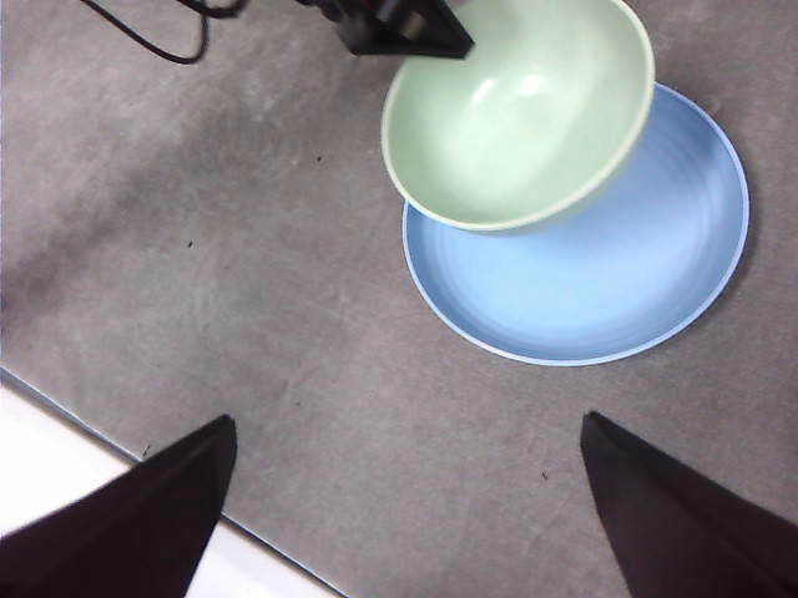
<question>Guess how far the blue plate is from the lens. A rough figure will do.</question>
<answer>336 millimeters</answer>
